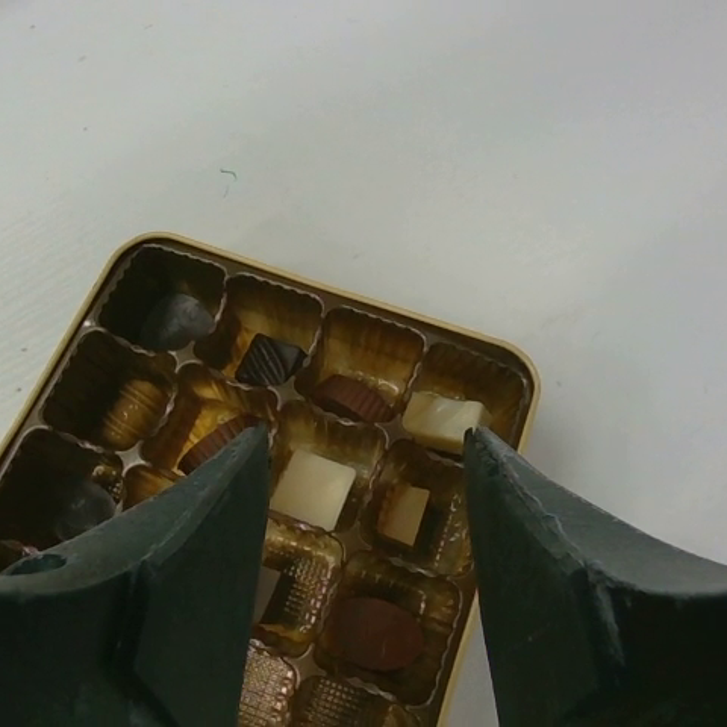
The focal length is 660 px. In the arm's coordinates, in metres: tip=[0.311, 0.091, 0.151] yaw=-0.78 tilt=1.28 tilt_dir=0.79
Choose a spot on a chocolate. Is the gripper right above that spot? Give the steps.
Chocolate: at (346, 397)
Spot straight below the gripper: (361, 519)
Gap right in the image ~ -0.006 m
Gap up in the image ~ 0.049 m
Image right, in the arm's axes = (cos(yaw), sin(yaw)) = (cos(-0.78), sin(-0.78)) = (0.711, -0.703)
Image up, in the arm's axes = (-sin(yaw), cos(yaw)) = (0.703, 0.711)
Move = gap right * image right + gap up * image up = -0.006 * (0.711, -0.703) + 0.049 * (0.703, 0.711) = (0.030, 0.039) m
Target = tip + move = (0.311, 0.091) + (0.030, 0.039) = (0.341, 0.130) m
Length of the move = sqrt(0.030**2 + 0.039**2) = 0.049 m
Lined up (within 0.02 m)? 0.049 >= 0.02, so no
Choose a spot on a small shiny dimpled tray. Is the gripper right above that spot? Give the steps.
Small shiny dimpled tray: at (212, 347)
Spot straight below the gripper: (361, 519)
Gap right in the image ~ -0.061 m
Gap up in the image ~ 0.068 m
Image right, in the arm's axes = (cos(yaw), sin(yaw)) = (cos(-0.78), sin(-0.78)) = (0.711, -0.703)
Image up, in the arm's axes = (-sin(yaw), cos(yaw)) = (0.703, 0.711)
Move = gap right * image right + gap up * image up = -0.061 * (0.711, -0.703) + 0.068 * (0.703, 0.711) = (0.004, 0.091) m
Target = tip + move = (0.311, 0.091) + (0.004, 0.091) = (0.315, 0.182) m
Length of the move = sqrt(0.004**2 + 0.091**2) = 0.091 m
Lined up (within 0.02 m)? 0.091 >= 0.02, so no
